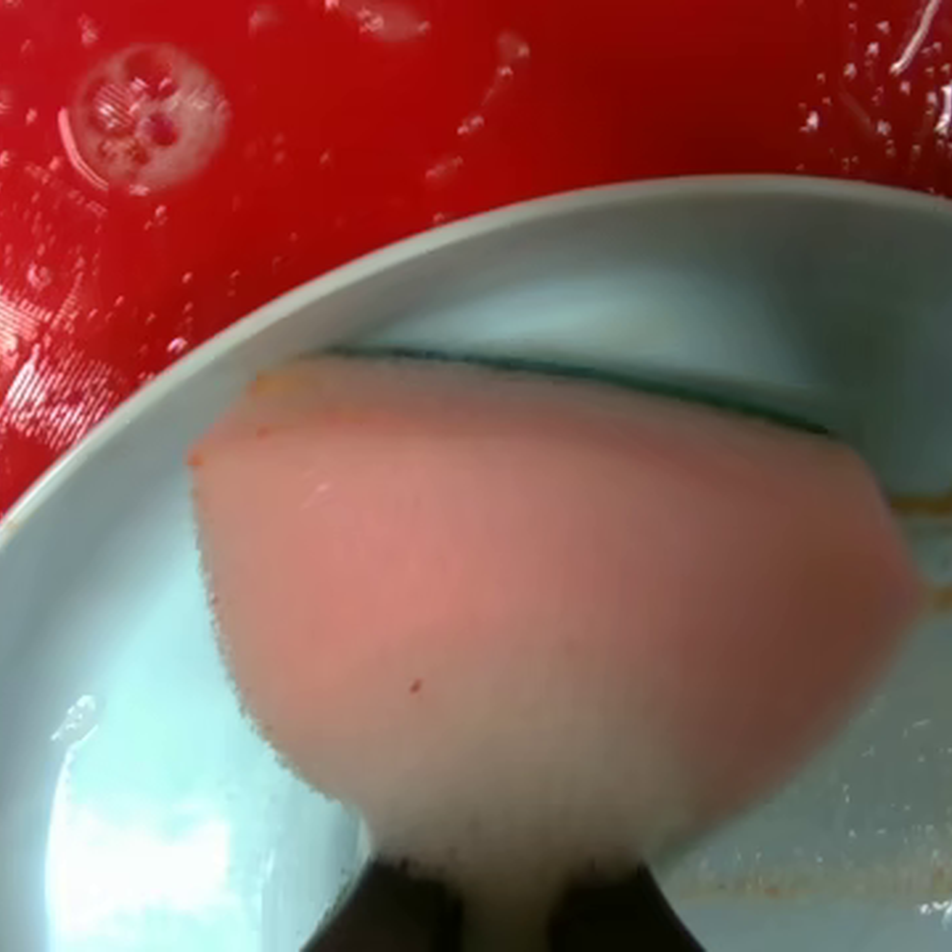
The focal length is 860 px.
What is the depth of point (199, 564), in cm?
9.1
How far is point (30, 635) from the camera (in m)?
0.089
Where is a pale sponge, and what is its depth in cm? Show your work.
Location: (567, 585)
Edge pixels: (508, 882), (575, 382)
Apparent span = √((575 - 508)² + (882 - 382)²) = 504 px
True span ≈ 4.5 cm
Depth = focal length · true span / apparent span = 860 · 4.5 / 504 = 7.7 cm
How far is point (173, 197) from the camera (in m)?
0.085
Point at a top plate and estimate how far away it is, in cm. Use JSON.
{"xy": [72, 810], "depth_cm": 9.8}
